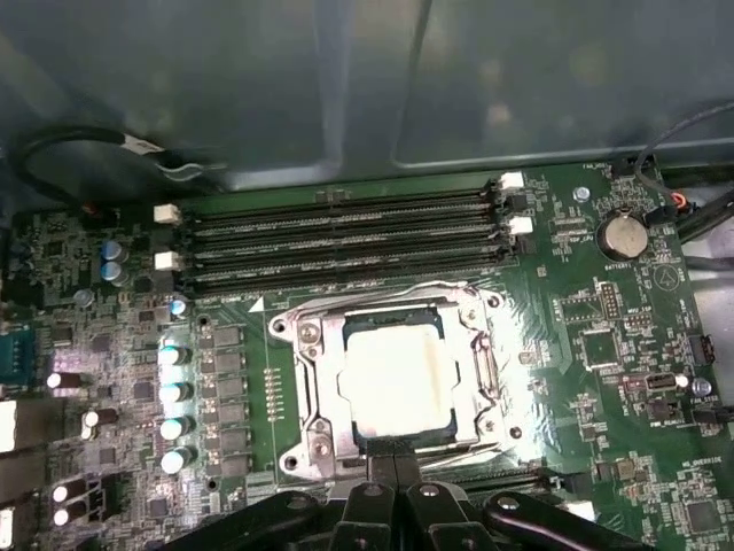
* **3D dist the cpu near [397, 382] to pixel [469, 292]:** 51 mm.
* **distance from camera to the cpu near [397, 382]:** 185 mm.
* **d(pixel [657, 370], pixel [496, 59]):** 154 mm.
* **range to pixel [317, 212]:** 204 mm.
